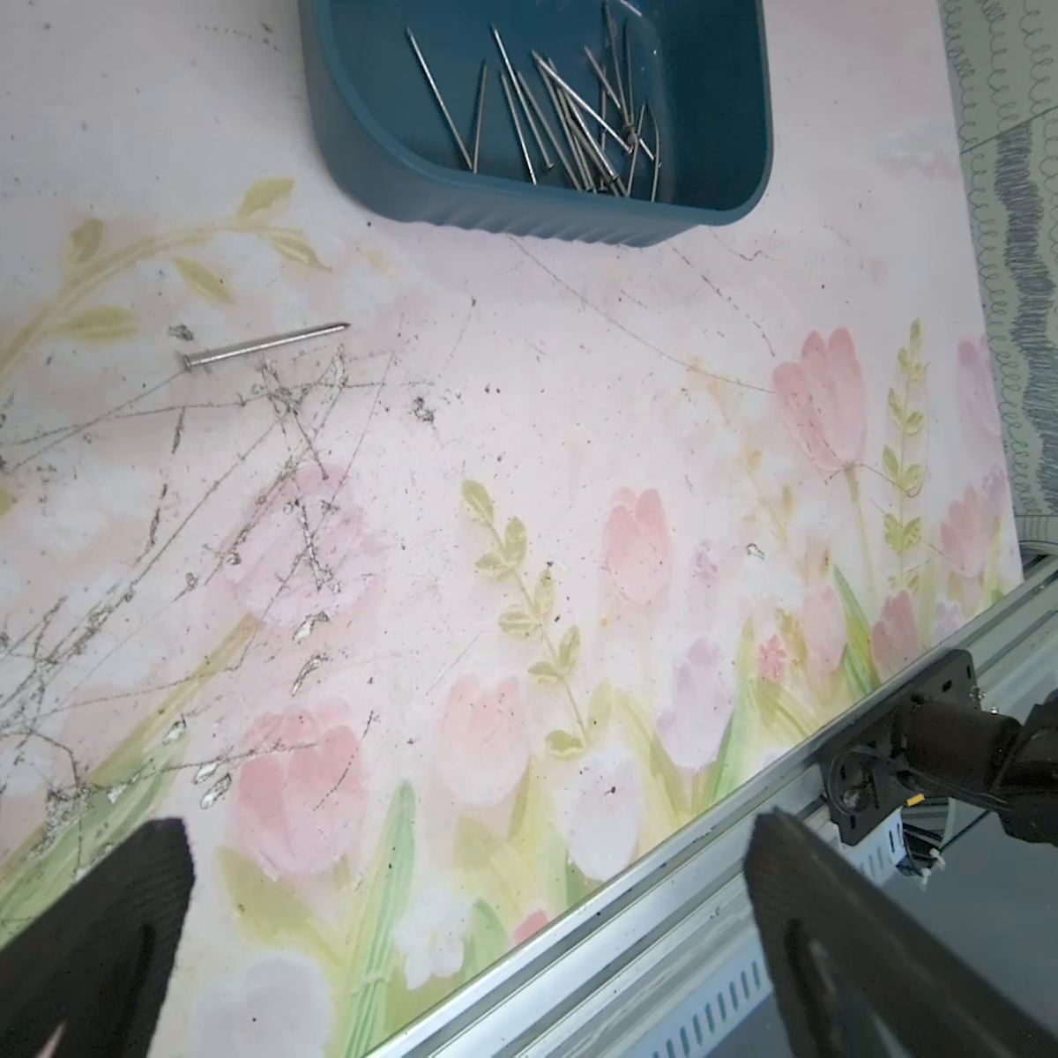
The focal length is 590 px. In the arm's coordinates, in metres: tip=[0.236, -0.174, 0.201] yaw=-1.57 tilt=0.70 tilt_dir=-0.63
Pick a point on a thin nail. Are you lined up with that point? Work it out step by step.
Thin nail: pixel (441, 104)
Spot straight below the gripper: (278, 668)
Error right in the picture ~ 0.071 m
Error up in the picture ~ 0.259 m
Picture right, in the arm's axes = (cos(yaw), sin(yaw)) = (cos(-1.57), sin(-1.57)) = (0.001, -1.000)
Picture up, in the arm's axes = (-sin(yaw), cos(yaw)) = (1.000, 0.001)
Move = error right * picture right + error up * picture up = 0.071 * (0.001, -1.000) + 0.259 * (1.000, 0.001) = (0.259, -0.071) m
Target = tip + move = (0.236, -0.174) + (0.259, -0.071) = (0.495, -0.245) m
Length of the move = sqrt(0.259**2 + (-0.071)**2) = 0.269 m
Lined up (within 0.02 m)? 0.269 >= 0.02, so no
